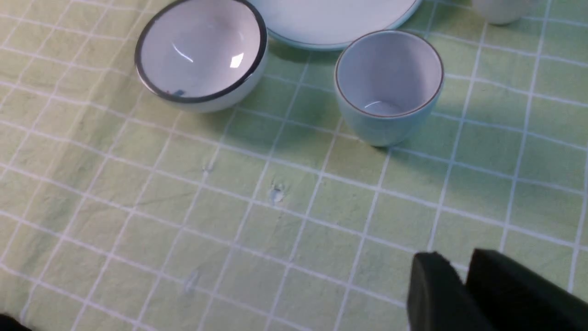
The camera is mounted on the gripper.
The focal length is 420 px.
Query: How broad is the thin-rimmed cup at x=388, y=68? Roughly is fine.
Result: roughly 8 cm
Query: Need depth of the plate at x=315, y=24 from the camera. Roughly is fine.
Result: roughly 40 cm
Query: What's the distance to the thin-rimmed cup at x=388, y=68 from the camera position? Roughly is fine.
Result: roughly 33 cm
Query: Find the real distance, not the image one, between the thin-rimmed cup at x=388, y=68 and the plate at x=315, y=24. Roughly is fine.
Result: roughly 11 cm
